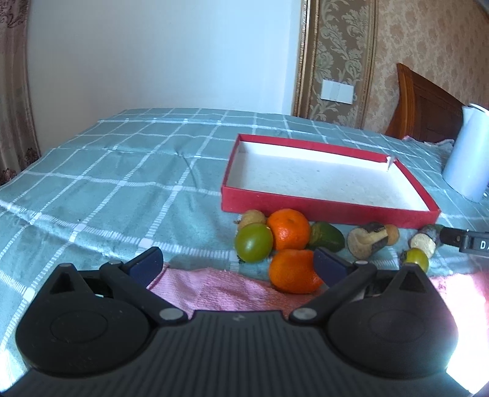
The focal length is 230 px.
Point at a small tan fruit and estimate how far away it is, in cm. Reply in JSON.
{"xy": [251, 218], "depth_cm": 21.6}
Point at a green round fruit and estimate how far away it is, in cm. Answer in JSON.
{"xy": [254, 243], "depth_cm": 18.4}
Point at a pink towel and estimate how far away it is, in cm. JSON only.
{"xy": [219, 290], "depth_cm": 15.3}
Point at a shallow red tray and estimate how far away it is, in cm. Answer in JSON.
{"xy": [324, 210], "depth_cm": 24.0}
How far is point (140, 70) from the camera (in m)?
0.771
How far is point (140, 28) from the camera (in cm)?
67.6
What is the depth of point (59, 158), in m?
0.362
